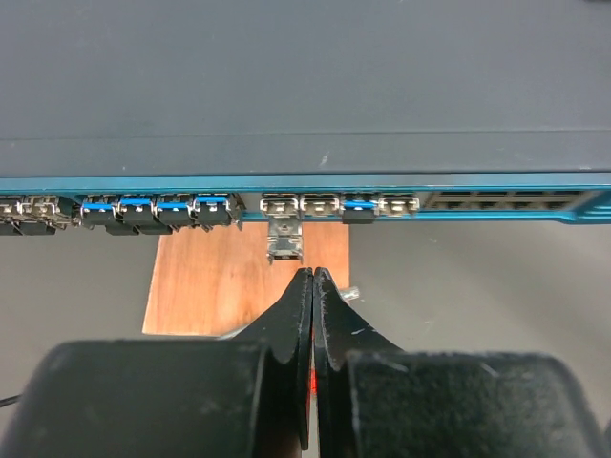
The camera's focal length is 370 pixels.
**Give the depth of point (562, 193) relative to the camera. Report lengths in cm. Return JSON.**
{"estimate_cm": 14.2}

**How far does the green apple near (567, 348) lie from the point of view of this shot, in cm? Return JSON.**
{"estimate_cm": null}

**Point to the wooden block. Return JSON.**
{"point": [220, 287]}

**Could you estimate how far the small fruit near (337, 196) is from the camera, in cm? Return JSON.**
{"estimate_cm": null}

